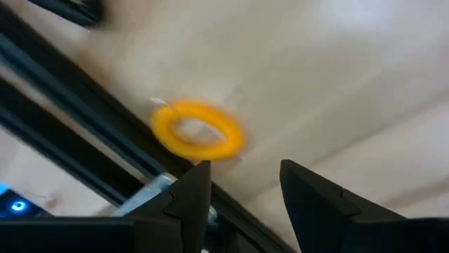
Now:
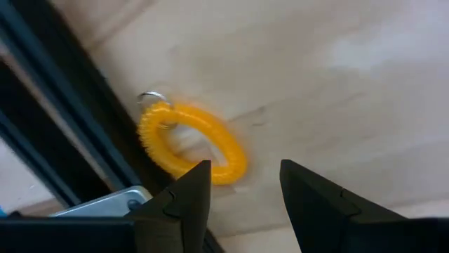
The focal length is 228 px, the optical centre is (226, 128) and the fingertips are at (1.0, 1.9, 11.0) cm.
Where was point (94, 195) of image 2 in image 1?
[134, 189]
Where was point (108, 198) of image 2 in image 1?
[144, 189]
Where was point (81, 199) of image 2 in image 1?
[125, 196]
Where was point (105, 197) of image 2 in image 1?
[142, 188]
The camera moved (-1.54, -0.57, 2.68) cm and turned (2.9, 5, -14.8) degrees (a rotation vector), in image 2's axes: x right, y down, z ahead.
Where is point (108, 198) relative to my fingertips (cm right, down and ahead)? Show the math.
Same point in image 1: (144, 189)
Lens distortion: small
Corrected for the turn = (144, 189) rotated by (-2.9, -5, 14.8) degrees = (104, 177)
Parallax in y = 177 - 198 = -21 px
Pixels from centre = 177 - 128 = 49 px
Depth = (focal length · move down - pixels from centre · move ahead) / parallax = (228 · (-0.57) - 49 · 2.68) / (-21) = (-129.96 - 131.32) / (-21) = -261.28 / (-21) = 12.4 cm
Right of the camera = (x - centre x) · depth / focal length = (108 - 226) · 12.4 / 228 = -6.4 cm
Down from the camera = (y - centre y) · depth / focal length = (198 - 128) · 12.4 / 228 = 3.8 cm
Offset = (right, down, depth) - fingertips = (-6.4, 3.8, 12.4) - (1.0, 1.9, 11.0) = (-7.4, 1.9, 1.4) cm
Is that point where the fingertips would close? no
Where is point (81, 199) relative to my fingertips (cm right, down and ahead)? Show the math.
Same point in image 1: (125, 196)
Lens distortion: small
Corrected for the turn = (125, 196) rotated by (-2.9, -5, 14.8) degrees = (82, 180)
Parallax in y = 180 - 199 = -19 px
Pixels from centre = 180 - 128 = 52 px
Depth = (focal length · move down - pixels from centre · move ahead) / parallax = (228 · (-0.57) - 52 · 2.68) / (-19) = (-129.96 - 139.36) / (-19) = -269.32 / (-19) = 14.2 cm
Right of the camera ≈ -9.2 cm
Down from the camera ≈ 4.4 cm
Offset = (right, down, depth) - fingertips = (-9.2, 4.4, 14.2) - (1.0, 1.9, 11.0) = (-10.2, 2.5, 3.2) cm
Is that point where the fingertips would close? no
